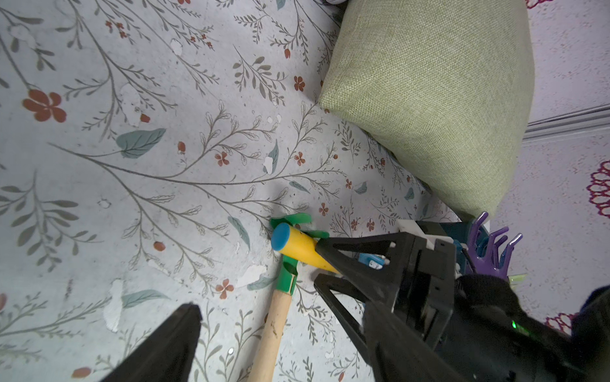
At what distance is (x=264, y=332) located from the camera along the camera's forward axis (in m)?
0.19

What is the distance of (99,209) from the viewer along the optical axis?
0.13 metres

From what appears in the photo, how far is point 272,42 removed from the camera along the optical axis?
0.22 meters

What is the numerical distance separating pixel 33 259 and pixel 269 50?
0.23 metres

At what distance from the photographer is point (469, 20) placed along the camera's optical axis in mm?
212

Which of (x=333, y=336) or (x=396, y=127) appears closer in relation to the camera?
(x=396, y=127)

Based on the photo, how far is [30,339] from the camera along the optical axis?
0.11 meters

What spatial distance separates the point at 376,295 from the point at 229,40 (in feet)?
0.76

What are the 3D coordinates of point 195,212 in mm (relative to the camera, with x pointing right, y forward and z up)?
(-87, 166, -16)

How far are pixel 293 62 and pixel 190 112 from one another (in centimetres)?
12.9

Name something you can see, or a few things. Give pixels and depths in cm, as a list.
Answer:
- shovel (298, 249): 20.0 cm

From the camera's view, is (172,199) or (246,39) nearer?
(172,199)

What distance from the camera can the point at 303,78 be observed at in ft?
0.81

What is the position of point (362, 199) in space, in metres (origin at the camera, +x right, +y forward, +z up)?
(0.075, 0.299, -0.011)

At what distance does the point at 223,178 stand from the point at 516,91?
353 millimetres

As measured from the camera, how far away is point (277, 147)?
219 mm

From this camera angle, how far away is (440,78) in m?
0.21

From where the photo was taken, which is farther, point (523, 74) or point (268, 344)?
point (523, 74)
